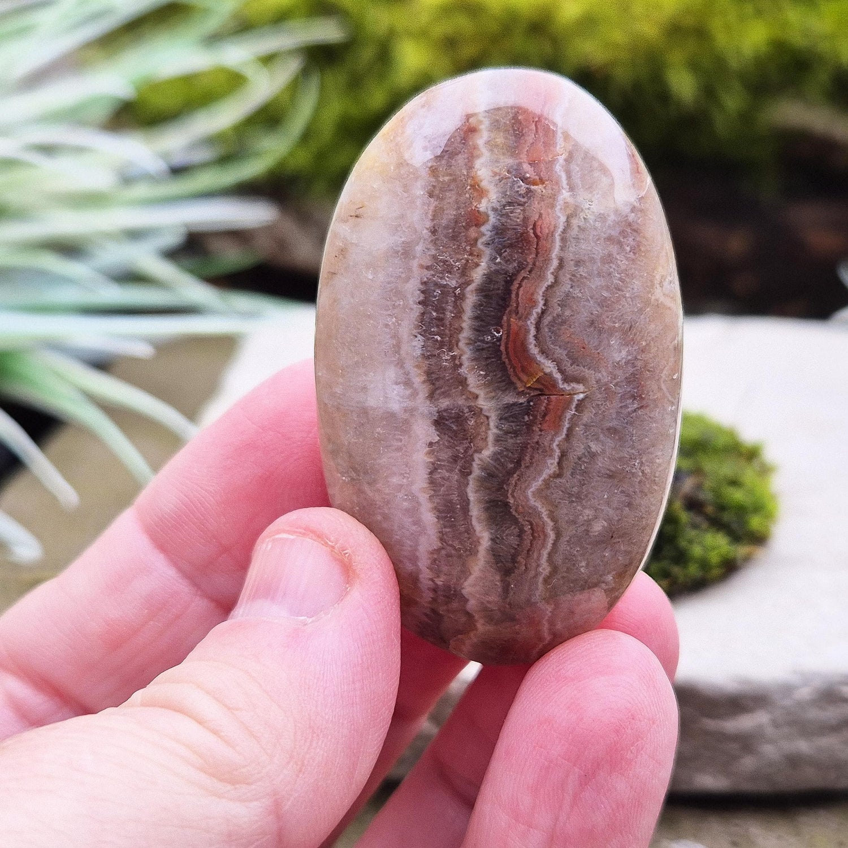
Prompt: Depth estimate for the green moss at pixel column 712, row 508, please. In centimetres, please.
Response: 24.6cm

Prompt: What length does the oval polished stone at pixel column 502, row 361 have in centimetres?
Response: 6.7cm

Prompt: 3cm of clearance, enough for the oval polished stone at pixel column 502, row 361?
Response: no

